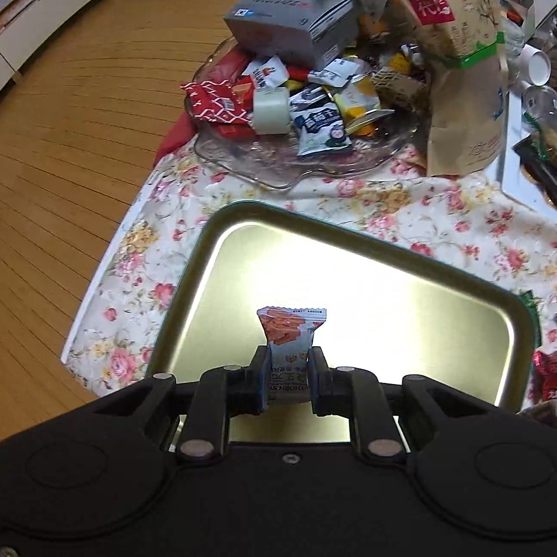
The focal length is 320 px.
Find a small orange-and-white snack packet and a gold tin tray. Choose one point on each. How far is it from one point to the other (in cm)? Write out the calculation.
Small orange-and-white snack packet: pixel (290, 338), depth ≈ 15.1 cm
Gold tin tray: pixel (220, 226), depth ≈ 26.9 cm
Difference in the image plane ≈ 9.5 cm
Depth difference = 26.9 - 15.1 = 11.8 cm
Straight-line distance = √(difference in the image plane² + depth difference²) = √(9.5² + 11.8²) = 15.1 cm
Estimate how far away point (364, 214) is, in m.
0.279
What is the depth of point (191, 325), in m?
0.258
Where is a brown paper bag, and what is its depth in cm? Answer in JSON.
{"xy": [465, 107], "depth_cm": 22.2}
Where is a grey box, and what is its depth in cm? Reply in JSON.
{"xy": [289, 21], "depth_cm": 22.6}
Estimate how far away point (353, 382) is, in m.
0.095
